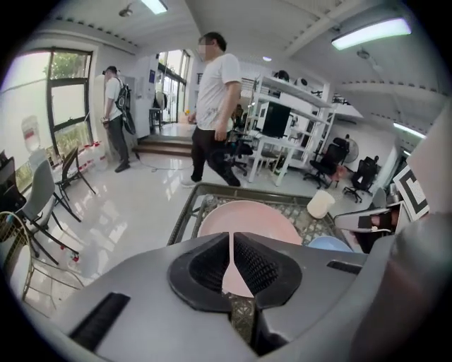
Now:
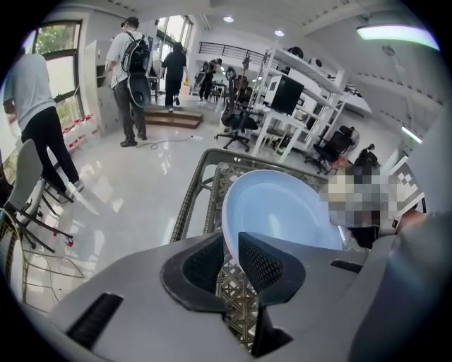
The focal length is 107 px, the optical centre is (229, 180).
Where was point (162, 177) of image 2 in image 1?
[166, 203]
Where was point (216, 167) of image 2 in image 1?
[203, 198]
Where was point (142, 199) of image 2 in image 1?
[146, 223]
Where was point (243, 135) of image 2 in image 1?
[240, 160]
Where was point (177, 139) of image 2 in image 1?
[179, 167]
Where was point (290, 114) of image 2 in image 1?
[282, 136]
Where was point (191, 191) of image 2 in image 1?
[182, 218]
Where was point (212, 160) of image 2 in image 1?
[201, 192]
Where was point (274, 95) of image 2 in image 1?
[264, 121]
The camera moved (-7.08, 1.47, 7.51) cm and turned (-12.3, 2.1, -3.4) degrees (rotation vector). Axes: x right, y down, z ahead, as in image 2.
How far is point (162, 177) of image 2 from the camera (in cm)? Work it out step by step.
Same point in image 1: (166, 203)
Lens distortion: too large to triangulate
Estimated depth ~ 105.7 cm
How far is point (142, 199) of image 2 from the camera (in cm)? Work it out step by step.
Same point in image 1: (146, 223)
Lens distortion: too large to triangulate
Estimated depth ~ 84.6 cm
